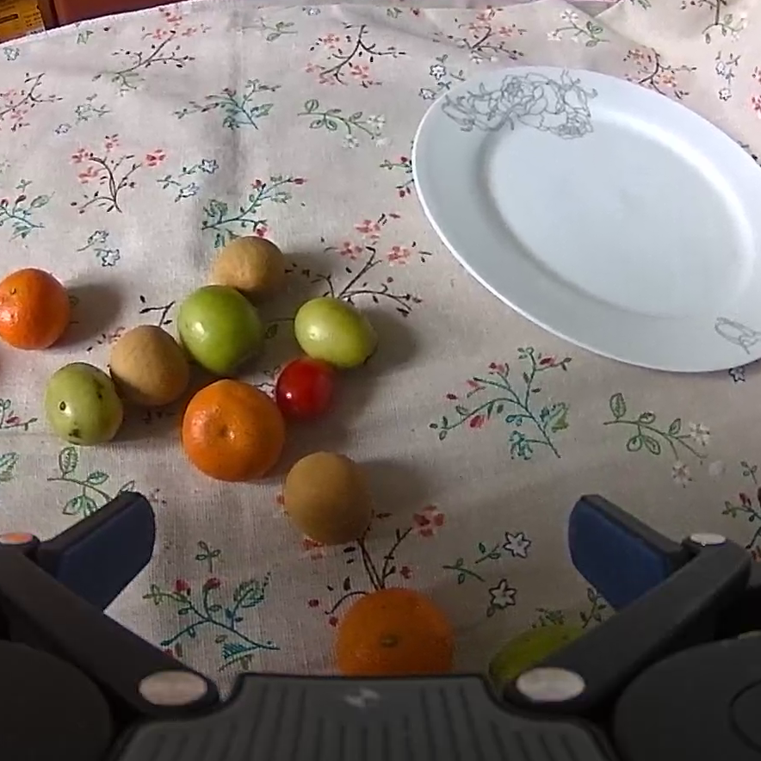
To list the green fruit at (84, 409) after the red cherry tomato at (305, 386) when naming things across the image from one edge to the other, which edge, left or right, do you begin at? Right.
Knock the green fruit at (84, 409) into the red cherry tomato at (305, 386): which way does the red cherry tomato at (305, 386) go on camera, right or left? Right.
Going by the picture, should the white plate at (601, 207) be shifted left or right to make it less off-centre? Left.
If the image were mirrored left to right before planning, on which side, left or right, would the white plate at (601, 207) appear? Left.
